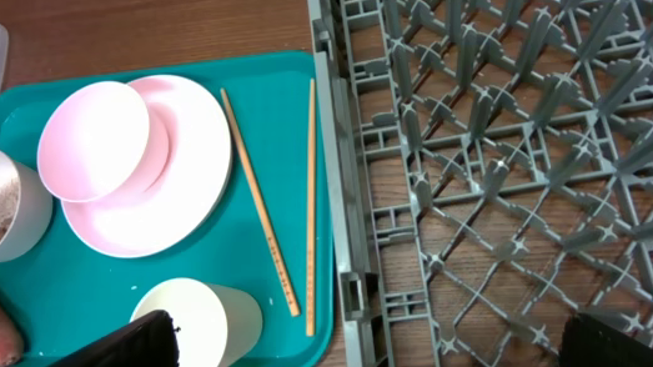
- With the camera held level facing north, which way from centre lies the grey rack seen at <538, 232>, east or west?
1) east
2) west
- 1
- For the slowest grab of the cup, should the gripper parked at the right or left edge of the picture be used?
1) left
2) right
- 2
